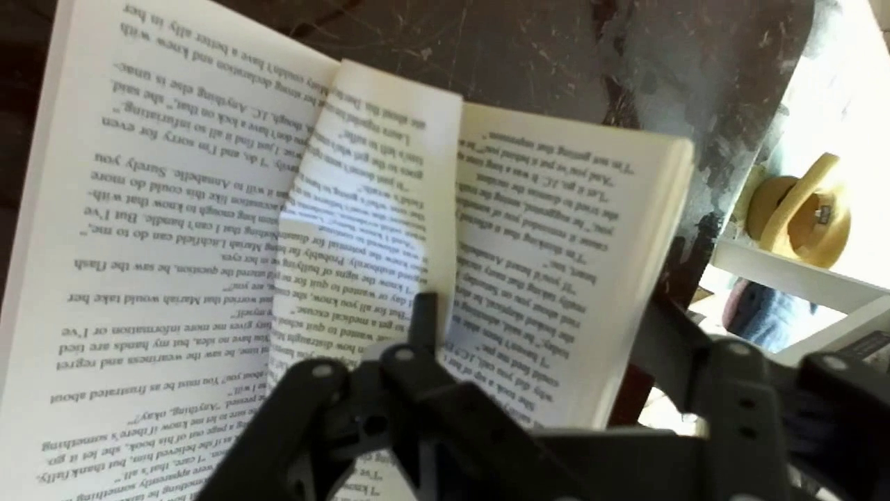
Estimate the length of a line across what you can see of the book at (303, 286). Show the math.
Physical span ≈ 18.4 cm
Edge pixels: (16, 233), (630, 347)
Apparent span = √((630 - 16)² + (347 - 233)²) = 624 px
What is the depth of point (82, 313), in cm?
16.4
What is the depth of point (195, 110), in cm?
16.3
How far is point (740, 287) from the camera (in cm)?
125.0
